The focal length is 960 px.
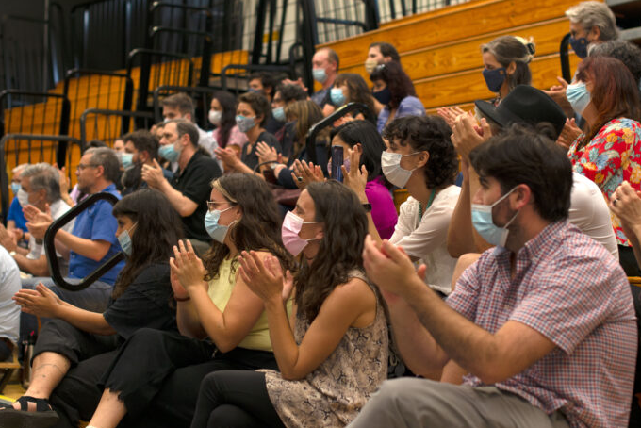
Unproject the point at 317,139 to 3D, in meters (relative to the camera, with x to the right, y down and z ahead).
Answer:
(-0.02, -0.38, 4.98)

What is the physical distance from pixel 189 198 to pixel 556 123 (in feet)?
7.55

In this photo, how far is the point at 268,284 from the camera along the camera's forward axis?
2.84m

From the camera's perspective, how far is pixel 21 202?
19.0 feet

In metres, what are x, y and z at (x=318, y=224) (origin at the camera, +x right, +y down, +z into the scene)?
(-0.01, 0.03, 2.96)

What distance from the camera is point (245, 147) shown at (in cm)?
599

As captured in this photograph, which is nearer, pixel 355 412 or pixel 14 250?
pixel 355 412

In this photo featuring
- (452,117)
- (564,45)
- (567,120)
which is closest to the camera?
(452,117)

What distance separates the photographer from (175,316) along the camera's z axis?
12.4 feet

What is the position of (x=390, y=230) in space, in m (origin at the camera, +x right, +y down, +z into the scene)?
(0.29, 0.07, 4.02)

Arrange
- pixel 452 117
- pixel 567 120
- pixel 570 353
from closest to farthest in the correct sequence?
pixel 570 353 < pixel 452 117 < pixel 567 120

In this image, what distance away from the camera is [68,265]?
542 cm

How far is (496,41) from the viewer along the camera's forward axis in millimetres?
4873

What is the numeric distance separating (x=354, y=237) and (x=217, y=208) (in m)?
0.82

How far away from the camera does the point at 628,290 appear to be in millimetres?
2214

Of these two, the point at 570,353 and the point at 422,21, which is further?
the point at 422,21

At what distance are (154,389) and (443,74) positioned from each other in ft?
13.7

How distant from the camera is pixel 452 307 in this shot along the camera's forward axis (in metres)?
2.40

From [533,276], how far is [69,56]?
11594 mm

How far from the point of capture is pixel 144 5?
472 inches

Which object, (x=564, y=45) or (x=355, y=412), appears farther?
(x=564, y=45)

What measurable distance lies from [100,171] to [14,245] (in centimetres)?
93

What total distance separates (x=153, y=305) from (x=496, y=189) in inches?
75.0
